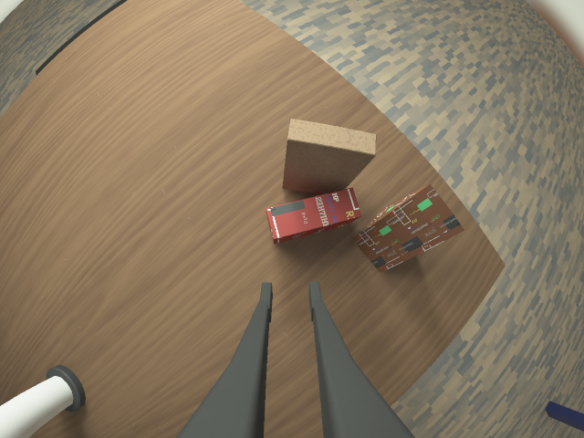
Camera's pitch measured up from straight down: 10 degrees
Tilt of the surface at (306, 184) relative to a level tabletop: 90 degrees
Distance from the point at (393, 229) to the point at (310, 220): 108 mm
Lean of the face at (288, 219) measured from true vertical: 90 degrees
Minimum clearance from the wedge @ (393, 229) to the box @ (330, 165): 59 mm
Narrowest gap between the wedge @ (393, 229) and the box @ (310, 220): 20 mm
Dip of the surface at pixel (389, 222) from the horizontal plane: 62 degrees
